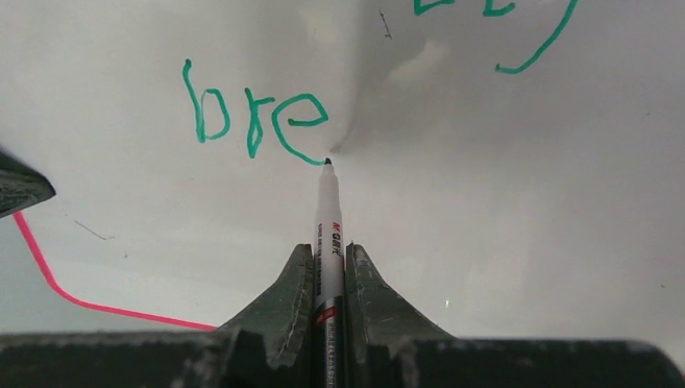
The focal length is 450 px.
### For this image, determine the depth of the point at (674, 219). Reply in plain English.
The point at (674, 219) sits 20.2 centimetres from the camera.

### i need the depth for the point at (43, 37)
Reply in plain English.
The camera is separated from the point at (43, 37) by 17.3 centimetres.

### Estimate the real-world distance between the white marker at (326, 221) and the point at (43, 37). Reply in plain English.
As the crow flies, the white marker at (326, 221) to the point at (43, 37) is 13.7 centimetres.

### Let me know the depth of the point at (649, 121). Reply in plain English.
The estimated depth of the point at (649, 121) from the camera is 17.2 centimetres.

### From the camera, how far is the white marker at (326, 221)? Reply in plain English.
From the viewpoint of this photo, the white marker at (326, 221) is 14.1 centimetres away.

### How far does the camera sit from the point at (261, 316)? Reply in plain English.
The point at (261, 316) sits 8.5 centimetres from the camera.

### What's the z-distance of the point at (45, 106) from the camera? Reply in plain English.
The distance from the camera to the point at (45, 106) is 19.6 centimetres.

